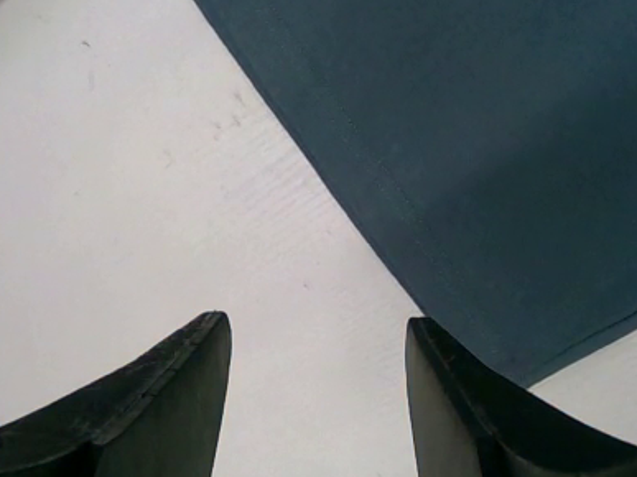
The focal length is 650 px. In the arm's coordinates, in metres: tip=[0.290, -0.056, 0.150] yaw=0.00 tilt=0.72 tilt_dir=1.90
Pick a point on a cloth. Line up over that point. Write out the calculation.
Cloth: at (571, 74)
Spot straight below the gripper: (415, 230)
Offset right in the picture ≈ 0.059 m
Offset up in the picture ≈ 0.064 m
Picture right, in the arm's axes = (cos(yaw), sin(yaw)) = (cos(0.00), sin(0.00)) = (1.000, 0.000)
Picture up, in the arm's axes = (-sin(yaw), cos(yaw)) = (0.000, 1.000)
Move = offset right · picture right + offset up · picture up = 0.059 · (1.000, 0.000) + 0.064 · (0.000, 1.000) = (0.059, 0.064) m
Goal = tip + move = (0.290, -0.056) + (0.059, 0.064) = (0.349, 0.008) m
Distance to move = √(0.059² + 0.064²) = 0.087 m
Lined up before moving (within 0.02 m)? 0.087 ≥ 0.02, so no
